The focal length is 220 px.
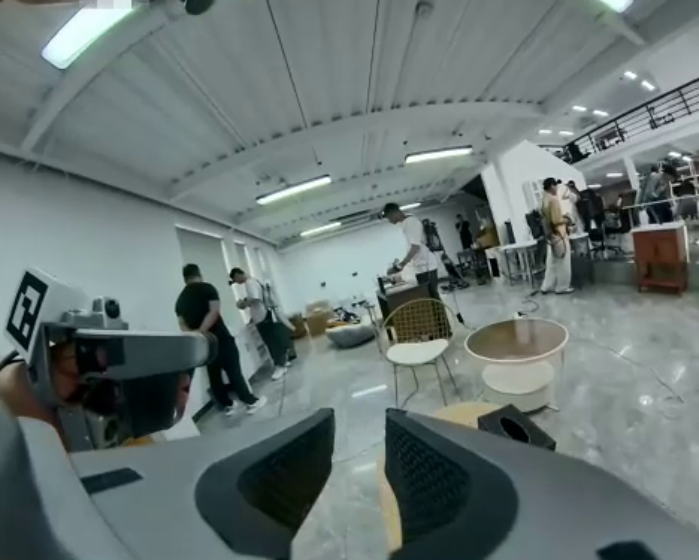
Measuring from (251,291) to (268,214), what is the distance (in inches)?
80.90

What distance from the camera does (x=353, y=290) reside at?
18.091 feet

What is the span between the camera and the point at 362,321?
356.1 cm

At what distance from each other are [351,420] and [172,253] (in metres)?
2.94

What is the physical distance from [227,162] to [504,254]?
511.6 cm

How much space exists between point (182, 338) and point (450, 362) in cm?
223.9

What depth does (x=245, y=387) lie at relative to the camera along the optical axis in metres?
2.10

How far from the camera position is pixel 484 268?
5.26 m

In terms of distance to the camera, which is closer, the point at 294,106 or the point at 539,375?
the point at 539,375

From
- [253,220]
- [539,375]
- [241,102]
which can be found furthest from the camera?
[253,220]

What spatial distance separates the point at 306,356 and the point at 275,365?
1.879 feet

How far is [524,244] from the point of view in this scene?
3452mm

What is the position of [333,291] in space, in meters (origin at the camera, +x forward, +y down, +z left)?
(5.513, 0.290, 0.385)

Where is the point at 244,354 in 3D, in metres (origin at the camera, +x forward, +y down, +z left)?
(2.791, 0.977, 1.414)

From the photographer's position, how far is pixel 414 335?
232.9 cm

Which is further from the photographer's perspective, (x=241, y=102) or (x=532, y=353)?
(x=241, y=102)

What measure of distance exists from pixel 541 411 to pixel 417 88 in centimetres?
322.1

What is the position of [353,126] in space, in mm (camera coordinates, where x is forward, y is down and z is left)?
(2456, -1843, -29)

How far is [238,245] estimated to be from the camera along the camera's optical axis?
15.697 feet

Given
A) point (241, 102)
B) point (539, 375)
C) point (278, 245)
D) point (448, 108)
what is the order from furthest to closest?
1. point (278, 245)
2. point (448, 108)
3. point (241, 102)
4. point (539, 375)

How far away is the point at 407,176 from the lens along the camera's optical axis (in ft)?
15.35

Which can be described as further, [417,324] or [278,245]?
[278,245]

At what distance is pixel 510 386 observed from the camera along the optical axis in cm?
101.2
